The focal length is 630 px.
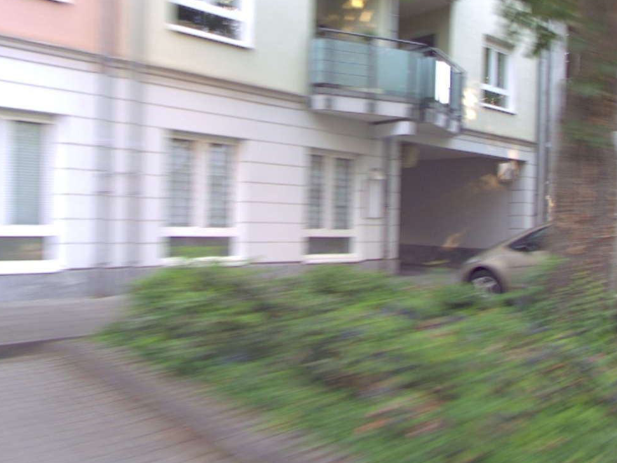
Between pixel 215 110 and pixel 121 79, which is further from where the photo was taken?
pixel 215 110

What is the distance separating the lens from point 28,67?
7.85 meters

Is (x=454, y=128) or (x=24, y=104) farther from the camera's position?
(x=454, y=128)

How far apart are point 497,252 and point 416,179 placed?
933 centimetres

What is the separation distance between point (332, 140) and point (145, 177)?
3.80 m

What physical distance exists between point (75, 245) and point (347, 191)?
5490 mm

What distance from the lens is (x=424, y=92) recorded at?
12.0 metres

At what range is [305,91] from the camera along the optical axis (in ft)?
35.8

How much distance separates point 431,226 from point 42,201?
12.4 metres

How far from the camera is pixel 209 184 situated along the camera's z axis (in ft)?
32.8

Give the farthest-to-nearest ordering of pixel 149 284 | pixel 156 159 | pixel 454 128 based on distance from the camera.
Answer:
pixel 454 128 → pixel 156 159 → pixel 149 284

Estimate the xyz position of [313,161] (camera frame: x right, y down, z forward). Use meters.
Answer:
(0.08, -1.23, 11.49)

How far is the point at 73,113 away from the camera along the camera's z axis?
8.23 m

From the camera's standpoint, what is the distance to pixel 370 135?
12119 mm

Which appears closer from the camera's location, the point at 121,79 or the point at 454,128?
the point at 121,79

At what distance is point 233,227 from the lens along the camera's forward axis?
404 inches

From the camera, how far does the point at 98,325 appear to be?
632 cm

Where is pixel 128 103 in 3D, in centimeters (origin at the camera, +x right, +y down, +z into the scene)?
(-254, -173, 876)

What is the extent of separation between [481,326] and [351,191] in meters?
4.69

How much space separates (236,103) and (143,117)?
5.48ft

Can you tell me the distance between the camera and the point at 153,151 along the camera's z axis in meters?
9.06

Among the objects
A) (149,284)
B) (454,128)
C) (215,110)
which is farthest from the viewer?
(454,128)

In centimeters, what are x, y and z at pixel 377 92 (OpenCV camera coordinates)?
(122, -238, 1130)
